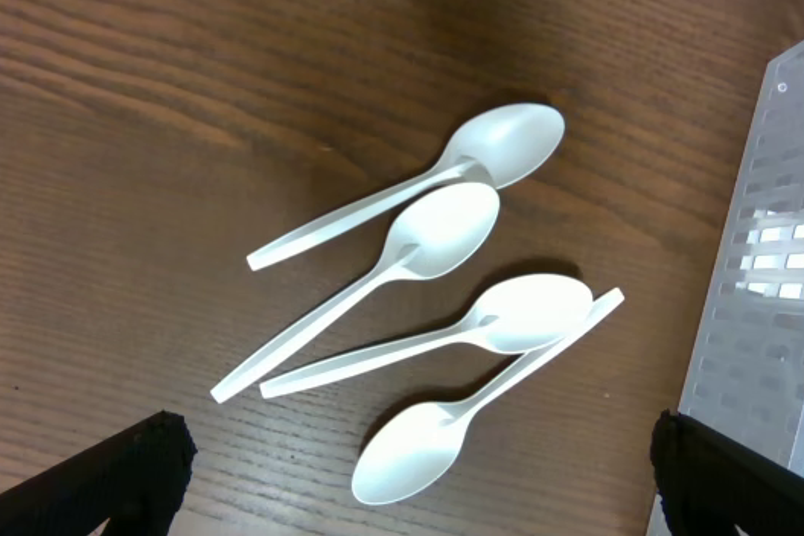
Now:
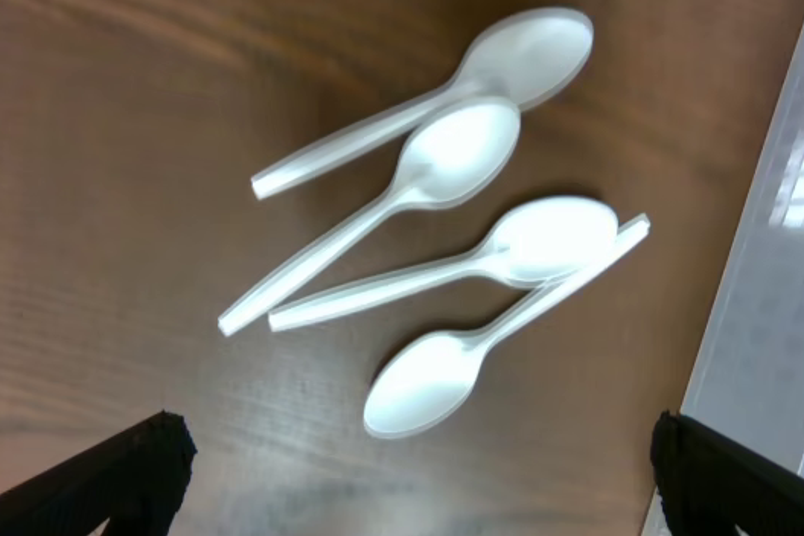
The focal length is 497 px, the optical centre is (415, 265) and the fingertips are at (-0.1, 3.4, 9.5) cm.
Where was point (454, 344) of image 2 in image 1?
[440, 413]
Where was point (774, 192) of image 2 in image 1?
[737, 264]
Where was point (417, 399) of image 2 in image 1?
[404, 469]
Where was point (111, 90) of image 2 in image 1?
[119, 174]
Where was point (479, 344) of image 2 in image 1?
[465, 412]
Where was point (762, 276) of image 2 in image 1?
[730, 343]
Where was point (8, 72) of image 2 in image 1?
[22, 157]
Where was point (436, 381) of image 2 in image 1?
[422, 450]
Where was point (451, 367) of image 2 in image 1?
[437, 436]
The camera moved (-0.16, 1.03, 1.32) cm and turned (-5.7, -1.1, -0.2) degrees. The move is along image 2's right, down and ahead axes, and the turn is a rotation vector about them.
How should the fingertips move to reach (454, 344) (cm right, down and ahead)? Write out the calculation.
In image 1: (440, 413)
Lens distortion: small
With the camera's turn undone = (440, 413) rotated by (5.7, 1.1, 0.2) degrees = (448, 361)
Disparity in y = 361 - 344 = 17 px
Pixels from centre = 361 - 265 = 96 px
Depth = (focal length * move down - pixels from centre * move ahead) / disparity = (497 * 1.03 - 96 * 1.32) / 17 = (511.91 - 126.72) / 17 = 385.19 / 17 = 22.7 cm
Right of the camera = (x - centre x) * depth / focal length = (454 - 415) * 22.7 / 497 = 1.8 cm
Down from the camera = (y - centre y) * depth / focal length = (344 - 265) * 22.7 / 497 = 3.6 cm
From the fingertips = (right, down, depth) - fingertips = (1.8, 3.6, 22.7) - (-0.1, 3.4, 9.5) = (1.9, 0.2, 13.2) cm
If I closed now, would that point be between the fingertips? no
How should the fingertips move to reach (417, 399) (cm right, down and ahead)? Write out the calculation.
In image 1: (404, 469)
Lens distortion: small
With the camera's turn undone = (404, 469) rotated by (5.7, 1.1, 0.2) degrees = (413, 413)
Disparity in y = 413 - 399 = 14 px
Pixels from centre = 413 - 265 = 148 px
Depth = (focal length * move down - pixels from centre * move ahead) / disparity = (497 * 1.03 - 148 * 1.32) / 14 = (511.91 - 195.36) / 14 = 316.55 / 14 = 22.6 cm
Right of the camera = (x - centre x) * depth / focal length = (417 - 415) * 22.6 / 497 = 0.1 cm
Down from the camera = (y - centre y) * depth / focal length = (399 - 265) * 22.6 / 497 = 6.1 cm
From the fingertips = (right, down, depth) - fingertips = (0.1, 6.1, 22.6) - (-0.1, 3.4, 9.5) = (0.2, 2.7, 13.1) cm
If I closed now, would that point be between the fingertips? no
